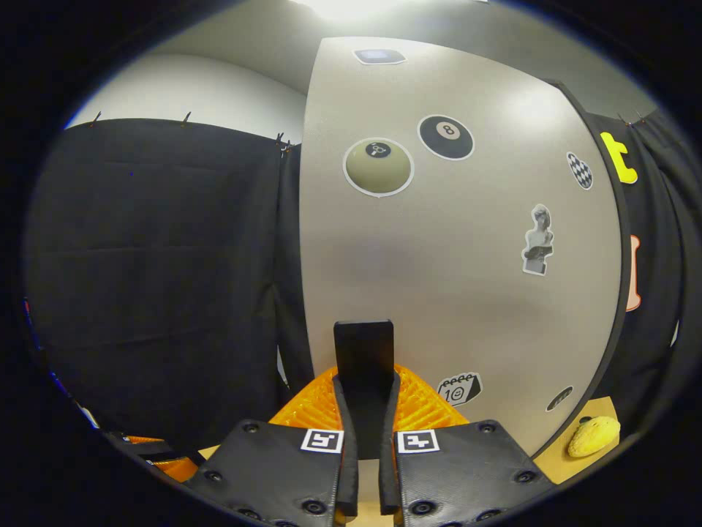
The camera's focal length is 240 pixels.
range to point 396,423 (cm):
7
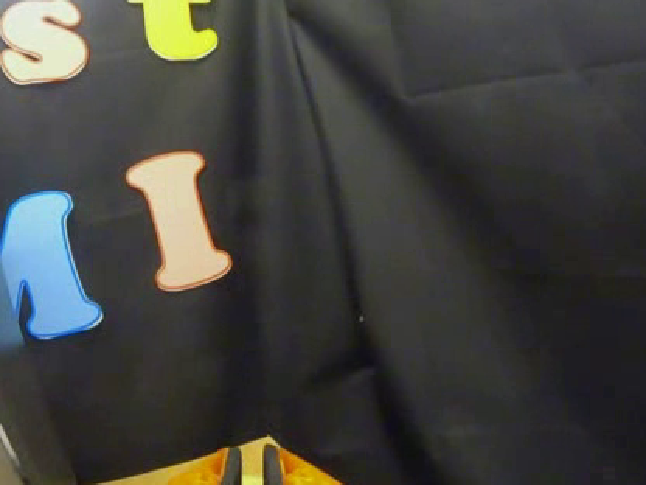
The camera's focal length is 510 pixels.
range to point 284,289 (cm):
46
